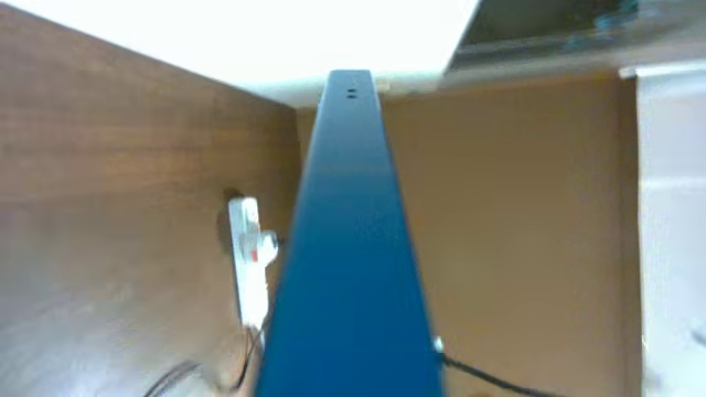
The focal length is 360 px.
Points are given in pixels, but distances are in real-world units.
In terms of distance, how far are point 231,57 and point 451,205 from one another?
62.4 cm

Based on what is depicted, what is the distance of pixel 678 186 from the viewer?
2270mm

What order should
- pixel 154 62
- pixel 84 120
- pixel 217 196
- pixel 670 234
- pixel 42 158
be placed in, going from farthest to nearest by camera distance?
pixel 670 234, pixel 217 196, pixel 154 62, pixel 84 120, pixel 42 158

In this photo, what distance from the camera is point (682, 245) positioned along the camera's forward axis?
2322 millimetres

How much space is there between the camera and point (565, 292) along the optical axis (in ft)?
2.79

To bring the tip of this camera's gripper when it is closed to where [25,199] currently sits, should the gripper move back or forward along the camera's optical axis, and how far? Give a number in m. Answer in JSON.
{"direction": "forward", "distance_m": 0.179}

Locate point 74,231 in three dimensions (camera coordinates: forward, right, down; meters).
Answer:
(0.311, -0.245, 0.028)

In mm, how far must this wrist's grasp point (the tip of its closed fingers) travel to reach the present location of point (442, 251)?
846

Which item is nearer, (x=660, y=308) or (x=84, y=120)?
(x=84, y=120)

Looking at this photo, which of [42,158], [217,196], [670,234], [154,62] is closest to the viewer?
[42,158]

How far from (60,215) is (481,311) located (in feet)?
2.86

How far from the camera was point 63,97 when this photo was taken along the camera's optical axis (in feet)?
1.02

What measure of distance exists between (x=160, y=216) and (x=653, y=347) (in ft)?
10.49

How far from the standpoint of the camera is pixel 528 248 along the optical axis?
2.817ft

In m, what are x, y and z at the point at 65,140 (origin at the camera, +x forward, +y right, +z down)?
(0.309, -0.252, -0.051)

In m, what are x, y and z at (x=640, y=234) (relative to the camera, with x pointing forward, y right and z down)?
(0.798, 0.645, 0.079)

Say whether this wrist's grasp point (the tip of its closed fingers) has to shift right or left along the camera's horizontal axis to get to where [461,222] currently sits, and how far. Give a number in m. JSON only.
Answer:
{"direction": "right", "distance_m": 0.268}

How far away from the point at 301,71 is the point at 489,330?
0.76 metres

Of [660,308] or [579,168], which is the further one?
[660,308]

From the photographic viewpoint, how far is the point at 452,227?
2.932 feet

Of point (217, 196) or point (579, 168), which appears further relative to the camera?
point (579, 168)

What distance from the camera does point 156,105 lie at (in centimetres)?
42.4

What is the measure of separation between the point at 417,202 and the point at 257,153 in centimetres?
41.9

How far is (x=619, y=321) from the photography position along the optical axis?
0.83 metres

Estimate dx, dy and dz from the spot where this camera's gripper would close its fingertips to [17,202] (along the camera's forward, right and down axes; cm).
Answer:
(17.2, -25.3, -3.1)

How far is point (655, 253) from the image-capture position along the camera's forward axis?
235.6 cm

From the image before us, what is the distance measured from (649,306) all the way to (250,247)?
2.92 meters
